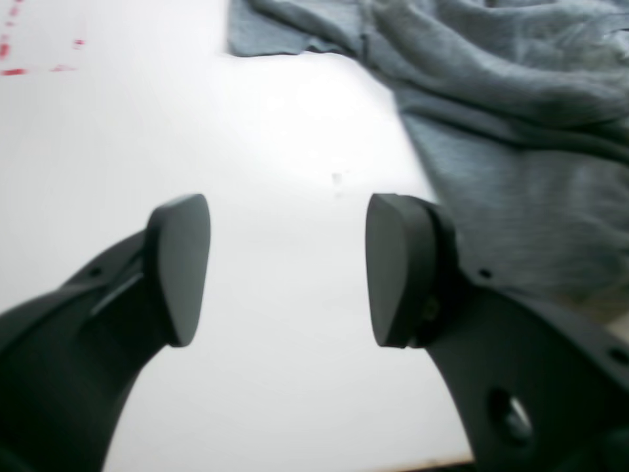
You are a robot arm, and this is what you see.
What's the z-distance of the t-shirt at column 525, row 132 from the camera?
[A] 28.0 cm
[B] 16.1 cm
[A] 28.0 cm
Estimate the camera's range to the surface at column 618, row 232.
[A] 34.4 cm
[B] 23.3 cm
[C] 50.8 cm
[B] 23.3 cm
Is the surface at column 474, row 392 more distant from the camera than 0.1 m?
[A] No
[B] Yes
[A] No
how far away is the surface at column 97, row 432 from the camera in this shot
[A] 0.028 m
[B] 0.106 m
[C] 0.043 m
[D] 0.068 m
[D] 0.068 m
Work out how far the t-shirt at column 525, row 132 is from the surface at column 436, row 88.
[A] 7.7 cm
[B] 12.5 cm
[A] 7.7 cm
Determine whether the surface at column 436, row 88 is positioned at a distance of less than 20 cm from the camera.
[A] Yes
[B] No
[B] No
